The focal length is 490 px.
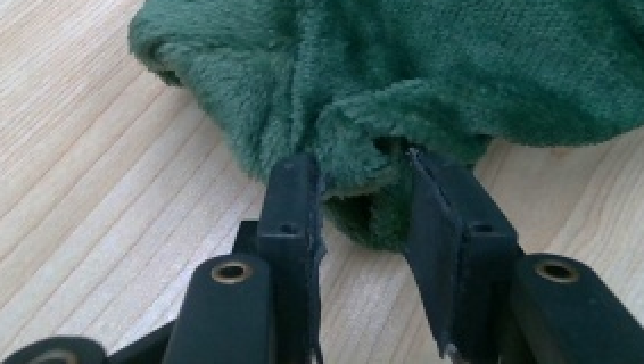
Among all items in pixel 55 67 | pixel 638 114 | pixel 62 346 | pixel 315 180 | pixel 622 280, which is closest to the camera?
pixel 62 346

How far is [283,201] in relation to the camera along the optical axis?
7.9 cm

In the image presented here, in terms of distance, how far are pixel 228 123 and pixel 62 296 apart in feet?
0.26

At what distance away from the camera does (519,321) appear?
0.229 feet

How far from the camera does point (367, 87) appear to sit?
0.362 ft

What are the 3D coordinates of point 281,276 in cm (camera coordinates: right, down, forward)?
(-0.6, 1.4, 7.3)

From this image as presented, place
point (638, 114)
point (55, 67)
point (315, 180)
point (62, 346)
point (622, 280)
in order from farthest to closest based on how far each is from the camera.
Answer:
point (55, 67) > point (622, 280) > point (638, 114) > point (315, 180) > point (62, 346)

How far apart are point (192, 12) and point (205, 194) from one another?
6.0cm

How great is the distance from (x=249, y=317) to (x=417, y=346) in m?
0.09

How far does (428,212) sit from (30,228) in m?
0.12

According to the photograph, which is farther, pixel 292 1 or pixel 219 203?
pixel 219 203

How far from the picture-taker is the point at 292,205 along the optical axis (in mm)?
78

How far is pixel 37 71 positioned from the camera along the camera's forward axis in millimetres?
167

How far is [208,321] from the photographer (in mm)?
62

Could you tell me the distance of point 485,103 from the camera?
0.349 ft

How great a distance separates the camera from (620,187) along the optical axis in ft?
0.49

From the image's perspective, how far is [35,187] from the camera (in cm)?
15.2

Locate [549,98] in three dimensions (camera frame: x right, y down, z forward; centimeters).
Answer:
(5.2, -1.9, 11.3)

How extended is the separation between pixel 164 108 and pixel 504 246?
0.12 meters

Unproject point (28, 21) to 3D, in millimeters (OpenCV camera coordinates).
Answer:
(-107, -59, 174)

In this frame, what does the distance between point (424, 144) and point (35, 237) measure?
121 millimetres

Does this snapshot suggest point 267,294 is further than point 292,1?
No

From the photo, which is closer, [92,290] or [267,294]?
[267,294]
